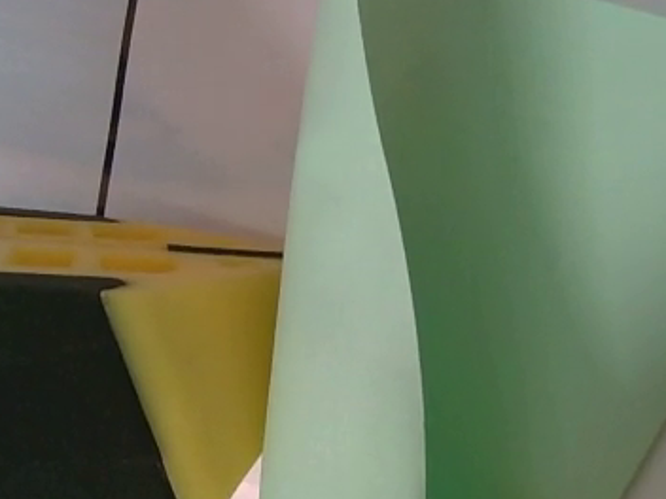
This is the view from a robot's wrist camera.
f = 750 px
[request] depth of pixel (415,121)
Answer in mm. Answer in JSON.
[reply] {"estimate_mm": 94}
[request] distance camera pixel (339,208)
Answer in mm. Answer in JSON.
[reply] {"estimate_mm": 97}
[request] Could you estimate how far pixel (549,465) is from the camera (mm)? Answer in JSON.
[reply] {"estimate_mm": 88}
